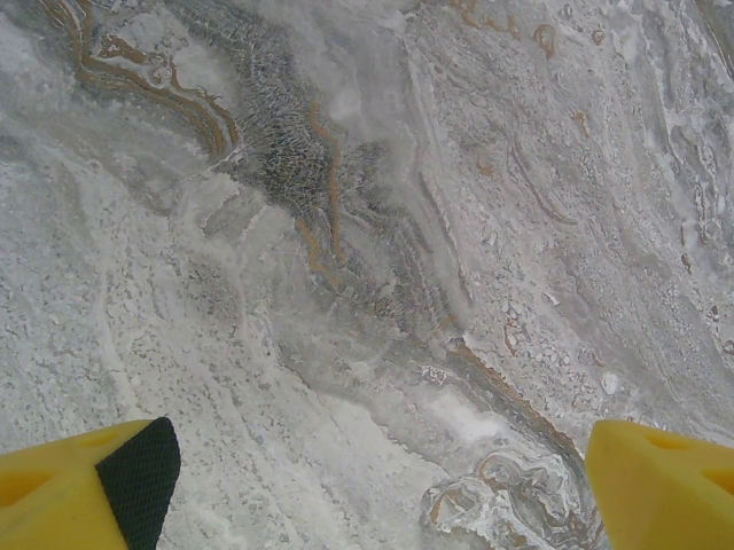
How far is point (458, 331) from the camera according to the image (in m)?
0.188

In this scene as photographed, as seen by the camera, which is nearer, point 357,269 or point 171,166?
point 171,166

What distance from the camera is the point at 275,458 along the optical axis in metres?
0.160

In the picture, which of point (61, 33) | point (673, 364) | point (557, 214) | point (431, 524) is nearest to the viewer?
point (61, 33)

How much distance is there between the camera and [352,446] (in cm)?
17.0

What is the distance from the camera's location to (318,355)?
0.548 ft

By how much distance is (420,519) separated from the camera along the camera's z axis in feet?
0.585

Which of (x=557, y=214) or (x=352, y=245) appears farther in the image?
(x=557, y=214)

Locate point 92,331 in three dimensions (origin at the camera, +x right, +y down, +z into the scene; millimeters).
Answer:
(-89, 18, 141)

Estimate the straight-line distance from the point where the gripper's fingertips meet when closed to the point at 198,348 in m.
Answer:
0.086

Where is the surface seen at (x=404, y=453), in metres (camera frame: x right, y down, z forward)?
(0.013, 0.070, 0.177)

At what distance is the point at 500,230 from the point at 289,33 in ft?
0.384

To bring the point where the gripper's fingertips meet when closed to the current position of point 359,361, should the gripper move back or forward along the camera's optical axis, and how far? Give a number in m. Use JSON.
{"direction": "forward", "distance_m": 0.080}

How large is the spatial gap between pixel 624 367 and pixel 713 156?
0.135 meters

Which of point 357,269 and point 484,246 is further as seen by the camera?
point 484,246

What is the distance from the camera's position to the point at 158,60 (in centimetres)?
15.2

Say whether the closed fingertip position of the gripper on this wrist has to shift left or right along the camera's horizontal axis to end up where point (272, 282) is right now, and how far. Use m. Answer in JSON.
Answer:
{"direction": "left", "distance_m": 0.037}

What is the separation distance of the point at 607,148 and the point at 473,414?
14.7 cm

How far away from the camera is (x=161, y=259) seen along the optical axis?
0.150m

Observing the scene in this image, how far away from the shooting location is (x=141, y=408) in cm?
14.5

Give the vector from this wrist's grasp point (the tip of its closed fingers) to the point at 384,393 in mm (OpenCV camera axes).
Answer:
(3, 11, 83)

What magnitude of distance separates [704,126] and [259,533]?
0.300 m

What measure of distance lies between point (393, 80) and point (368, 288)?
0.085m

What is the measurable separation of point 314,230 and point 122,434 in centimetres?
10.2

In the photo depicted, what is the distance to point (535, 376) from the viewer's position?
0.660 feet

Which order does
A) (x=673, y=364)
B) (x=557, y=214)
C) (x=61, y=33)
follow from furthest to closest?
(x=673, y=364) > (x=557, y=214) > (x=61, y=33)

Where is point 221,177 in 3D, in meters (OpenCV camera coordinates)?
(-0.053, -0.035, 0.158)
